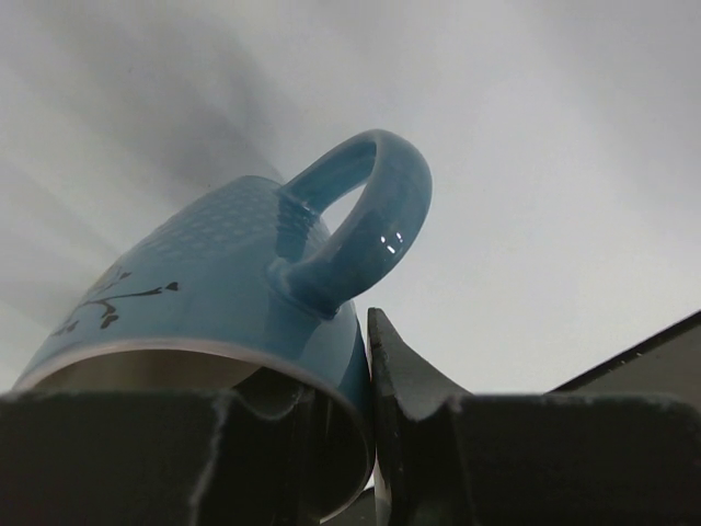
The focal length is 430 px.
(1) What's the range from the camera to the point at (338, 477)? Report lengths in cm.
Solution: 11.0 cm
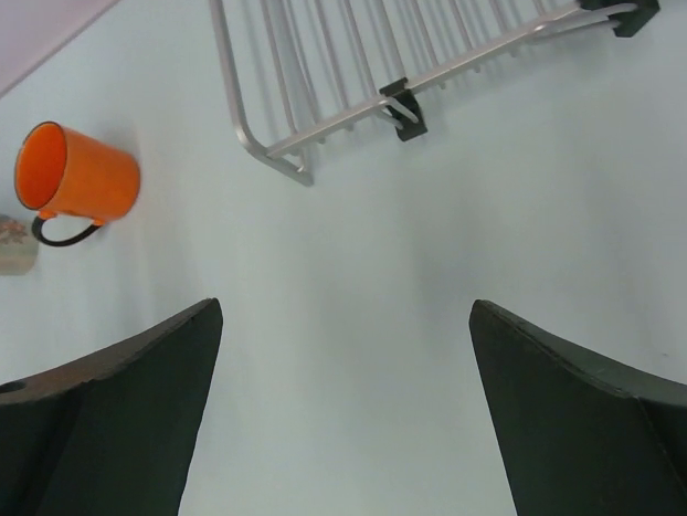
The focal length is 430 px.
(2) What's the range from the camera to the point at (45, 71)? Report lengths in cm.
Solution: 60.0 cm
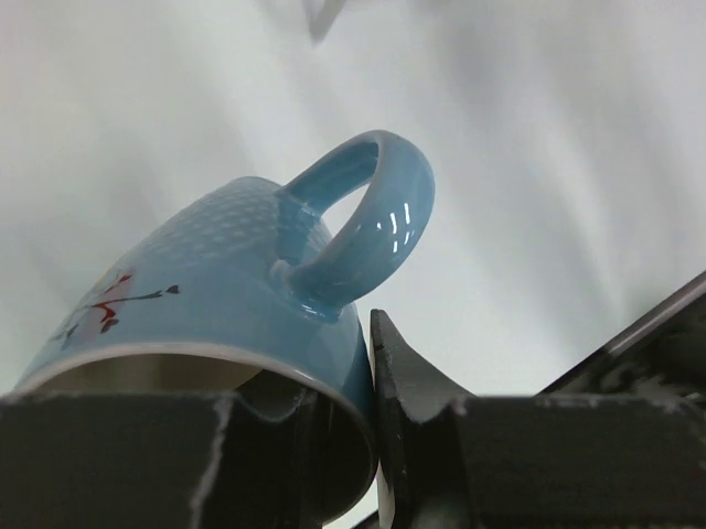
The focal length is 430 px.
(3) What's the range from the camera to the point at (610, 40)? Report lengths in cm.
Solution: 40.3 cm
